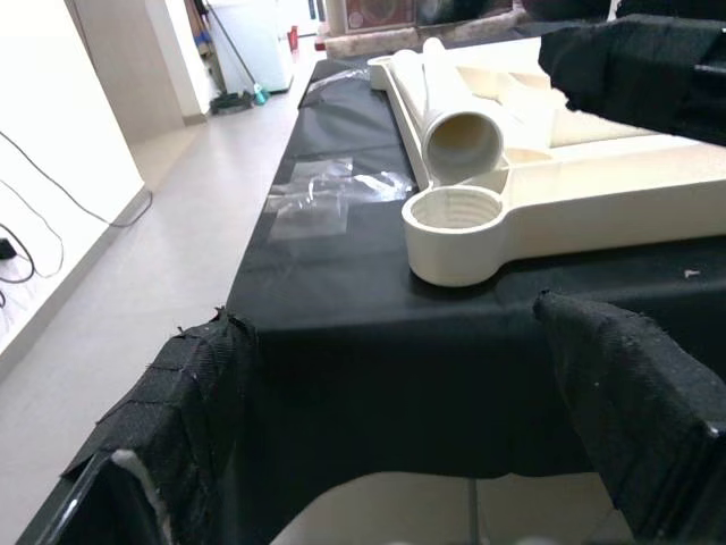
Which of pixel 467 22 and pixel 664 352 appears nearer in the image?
pixel 664 352

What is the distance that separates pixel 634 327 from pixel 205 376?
0.245 ft

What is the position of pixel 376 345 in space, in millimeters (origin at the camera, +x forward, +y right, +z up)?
(229, 5, -37)

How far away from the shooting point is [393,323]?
238mm

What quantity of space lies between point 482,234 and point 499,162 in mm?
72

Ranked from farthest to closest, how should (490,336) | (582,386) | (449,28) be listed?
(449,28) → (490,336) → (582,386)

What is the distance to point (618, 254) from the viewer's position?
26.0 centimetres

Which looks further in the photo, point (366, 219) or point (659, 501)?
point (366, 219)

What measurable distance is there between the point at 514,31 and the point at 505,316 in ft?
2.668

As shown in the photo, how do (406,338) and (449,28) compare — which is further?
(449,28)

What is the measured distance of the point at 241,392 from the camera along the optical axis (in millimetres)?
91

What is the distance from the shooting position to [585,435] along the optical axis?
0.278 ft

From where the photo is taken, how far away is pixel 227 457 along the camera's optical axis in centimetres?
8.6

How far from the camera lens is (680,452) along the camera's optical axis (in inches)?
2.43

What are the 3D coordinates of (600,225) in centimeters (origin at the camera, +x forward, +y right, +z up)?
(25.9, 13.2, 2.6)

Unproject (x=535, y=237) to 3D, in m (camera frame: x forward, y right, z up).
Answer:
(0.261, 0.096, 0.019)

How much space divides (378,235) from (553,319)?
8.60 inches

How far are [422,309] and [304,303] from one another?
66mm

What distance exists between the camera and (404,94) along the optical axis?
48.6 centimetres

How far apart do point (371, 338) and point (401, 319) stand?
0.019 m

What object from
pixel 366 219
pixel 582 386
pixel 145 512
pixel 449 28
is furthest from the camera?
pixel 449 28

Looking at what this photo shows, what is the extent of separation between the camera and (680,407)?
6.2cm

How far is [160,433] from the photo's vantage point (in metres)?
0.064
